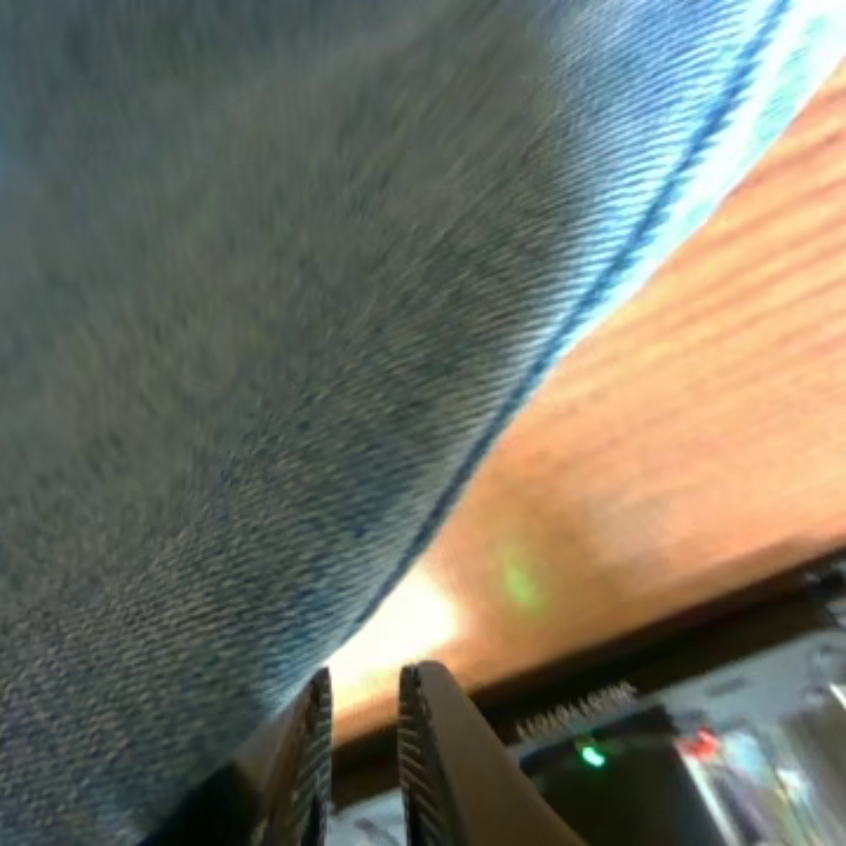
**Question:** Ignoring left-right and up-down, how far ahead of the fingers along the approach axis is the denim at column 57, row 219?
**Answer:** 6.4 centimetres

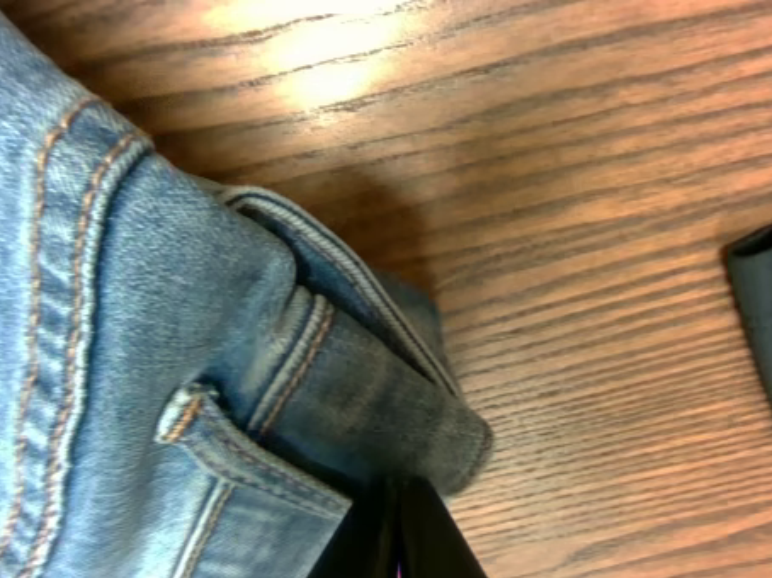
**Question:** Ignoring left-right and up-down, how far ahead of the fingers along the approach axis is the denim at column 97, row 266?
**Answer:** 1.2 centimetres

